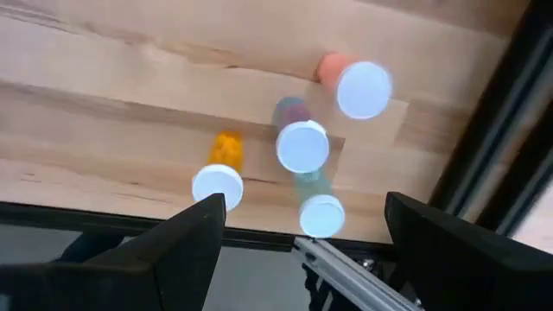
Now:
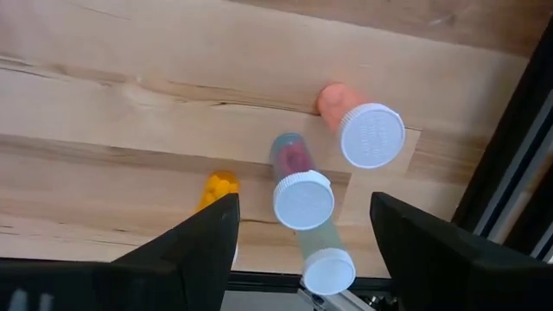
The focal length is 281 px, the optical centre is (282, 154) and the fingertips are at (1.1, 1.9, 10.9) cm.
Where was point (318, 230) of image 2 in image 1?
[314, 183]
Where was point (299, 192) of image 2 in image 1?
[299, 135]
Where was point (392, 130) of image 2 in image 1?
[381, 82]
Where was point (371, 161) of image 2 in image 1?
[363, 111]
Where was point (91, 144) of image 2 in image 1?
[111, 99]
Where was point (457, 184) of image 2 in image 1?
[440, 153]
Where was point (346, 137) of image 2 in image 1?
[341, 90]
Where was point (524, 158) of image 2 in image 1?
[498, 131]
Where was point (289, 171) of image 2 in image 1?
[290, 122]
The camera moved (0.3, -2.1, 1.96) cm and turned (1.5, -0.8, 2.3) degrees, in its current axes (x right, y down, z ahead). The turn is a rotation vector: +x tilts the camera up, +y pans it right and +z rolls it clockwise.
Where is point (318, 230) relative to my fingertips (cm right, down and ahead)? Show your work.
Same point in image 1: (314, 183)
Lens distortion: small
With the camera's turn undone = (314, 183) rotated by (-1.5, 0.8, -2.3) degrees = (319, 189)
Shift in y = 189 - 230 = -41 px
Pixels from centre = 189 - 154 = 35 px
Depth = (focal length * move down - pixels from centre * move ahead) / shift = (281 * (-2.1) - 35 * 1.96) / (-41) = (-590.1 - 68.6) / (-41) = -658.7 / (-41) = 16.1 cm
Right of the camera = (x - centre x) * depth / focal length = (318 - 282) * 16.1 / 281 = 2.1 cm
Down from the camera = (y - centre y) * depth / focal length = (230 - 154) * 16.1 / 281 = 4.4 cm
Offset = (right, down, depth) - fingertips = (2.1, 4.4, 16.1) - (1.1, 1.9, 10.9) = (1.0, 2.5, 5.2) cm
Between the fingers? no
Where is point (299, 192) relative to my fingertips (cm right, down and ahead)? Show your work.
Same point in image 1: (299, 135)
Lens distortion: small
With the camera's turn undone = (299, 135) rotated by (-1.5, 0.8, -2.3) degrees = (302, 142)
Shift in y = 142 - 192 = -50 px
Pixels from centre = 142 - 154 = -12 px
Depth = (focal length * move down - pixels from centre * move ahead) / shift = (281 * (-2.1) - (-12) * 1.96) / (-50) = (-590.1 - (-23.52)) / (-50) = -566.58 / (-50) = 11.3 cm
Right of the camera = (x - centre x) * depth / focal length = (299 - 282) * 11.3 / 281 = 0.7 cm
Down from the camera = (y - centre y) * depth / focal length = (192 - 154) * 11.3 / 281 = 1.5 cm
Offset = (right, down, depth) - fingertips = (0.7, 1.5, 11.3) - (1.1, 1.9, 10.9) = (-0.4, -0.4, 0.4) cm
Between the fingers? yes
